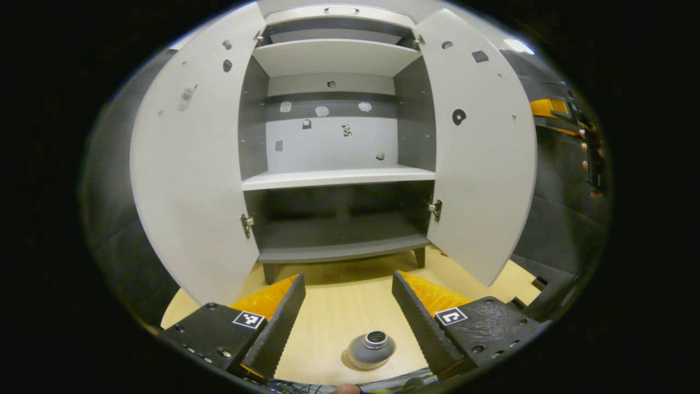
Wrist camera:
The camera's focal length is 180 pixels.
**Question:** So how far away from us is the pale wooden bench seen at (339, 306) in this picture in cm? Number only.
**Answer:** 33.6

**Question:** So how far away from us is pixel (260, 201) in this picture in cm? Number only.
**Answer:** 43.3

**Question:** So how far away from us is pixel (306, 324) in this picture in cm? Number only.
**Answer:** 27.8

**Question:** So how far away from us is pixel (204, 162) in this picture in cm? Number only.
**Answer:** 18.5

